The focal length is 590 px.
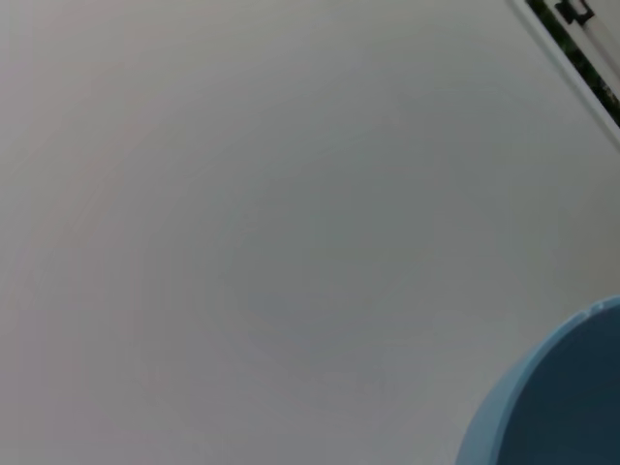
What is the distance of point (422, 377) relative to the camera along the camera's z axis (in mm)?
534

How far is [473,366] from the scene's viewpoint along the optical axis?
0.575 metres

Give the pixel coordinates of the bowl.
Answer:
(563,408)

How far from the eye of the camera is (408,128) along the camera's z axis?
0.724 meters

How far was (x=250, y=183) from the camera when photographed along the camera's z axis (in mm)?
532

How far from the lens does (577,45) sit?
2082 mm

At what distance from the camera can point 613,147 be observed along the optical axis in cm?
110.2

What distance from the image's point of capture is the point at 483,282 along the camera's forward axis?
2.139ft

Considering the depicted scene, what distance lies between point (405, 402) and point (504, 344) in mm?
165

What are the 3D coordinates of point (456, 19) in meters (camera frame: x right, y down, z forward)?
(0.246, -0.347, 0.958)

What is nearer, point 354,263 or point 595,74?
point 354,263

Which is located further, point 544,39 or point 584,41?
point 584,41

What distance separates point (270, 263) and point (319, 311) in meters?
0.059

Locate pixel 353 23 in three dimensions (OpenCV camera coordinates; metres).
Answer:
(0.063, -0.270, 0.757)

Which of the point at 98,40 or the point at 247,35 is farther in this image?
the point at 247,35

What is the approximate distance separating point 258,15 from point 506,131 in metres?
0.430

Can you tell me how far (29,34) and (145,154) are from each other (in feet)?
0.436

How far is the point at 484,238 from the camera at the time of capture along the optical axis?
702mm
